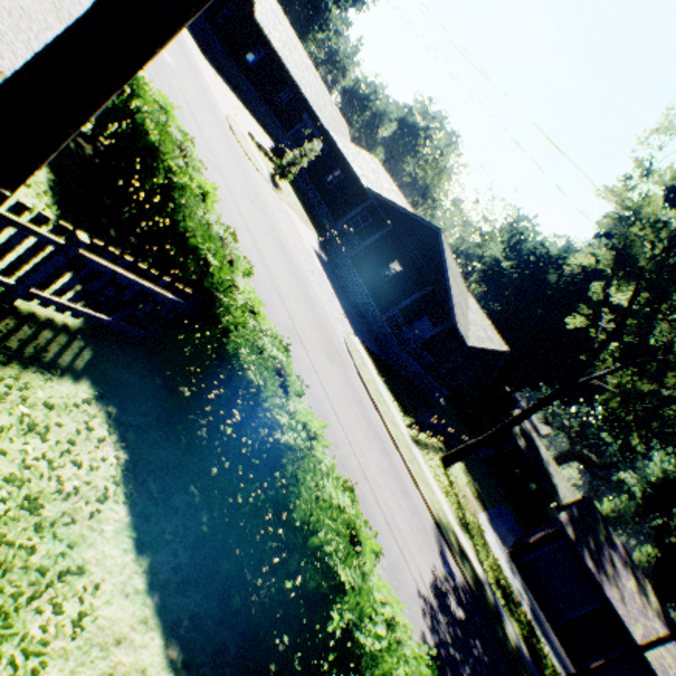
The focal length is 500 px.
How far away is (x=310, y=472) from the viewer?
6160 mm

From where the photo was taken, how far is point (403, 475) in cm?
1776

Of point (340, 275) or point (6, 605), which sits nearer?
point (6, 605)

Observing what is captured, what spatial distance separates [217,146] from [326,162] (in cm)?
2108

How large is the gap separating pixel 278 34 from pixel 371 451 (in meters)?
38.8

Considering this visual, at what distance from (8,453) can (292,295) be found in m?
13.8

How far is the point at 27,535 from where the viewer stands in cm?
437

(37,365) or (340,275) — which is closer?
(37,365)

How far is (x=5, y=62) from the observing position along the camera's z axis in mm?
8889

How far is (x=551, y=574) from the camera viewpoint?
2773 cm

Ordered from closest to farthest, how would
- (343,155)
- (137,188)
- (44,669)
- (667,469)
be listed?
(44,669) → (137,188) → (343,155) → (667,469)

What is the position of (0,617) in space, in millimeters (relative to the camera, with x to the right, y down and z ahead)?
(-2631, 2178, 3779)

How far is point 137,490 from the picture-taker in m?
5.84

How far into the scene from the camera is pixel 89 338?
262 inches

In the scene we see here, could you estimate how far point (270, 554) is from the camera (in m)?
5.98

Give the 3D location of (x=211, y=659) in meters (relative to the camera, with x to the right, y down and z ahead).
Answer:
(-1.41, 3.56, 5.45)

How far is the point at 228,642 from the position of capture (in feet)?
19.1

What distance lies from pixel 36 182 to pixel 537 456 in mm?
60981

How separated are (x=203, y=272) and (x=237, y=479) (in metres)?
3.16

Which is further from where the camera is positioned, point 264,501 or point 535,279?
point 535,279

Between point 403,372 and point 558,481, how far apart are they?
37119 millimetres

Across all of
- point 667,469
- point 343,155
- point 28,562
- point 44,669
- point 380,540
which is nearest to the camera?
point 44,669

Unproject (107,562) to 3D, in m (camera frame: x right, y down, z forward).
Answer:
(-2.35, 2.27, 4.97)
